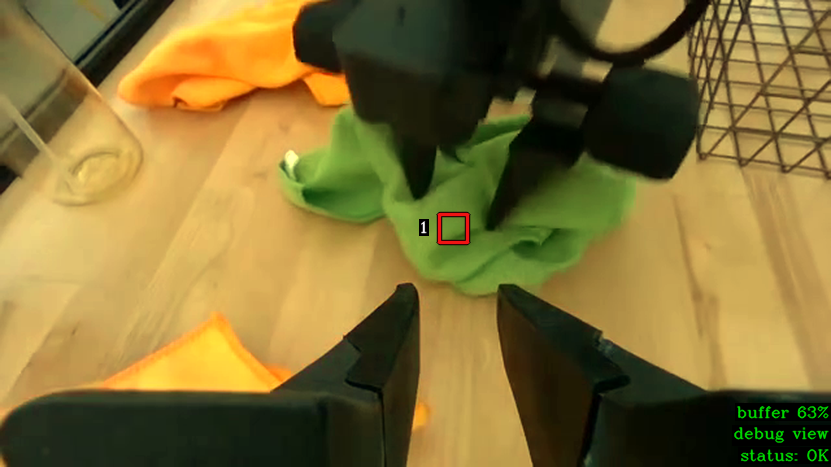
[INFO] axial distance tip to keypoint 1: 12.6cm
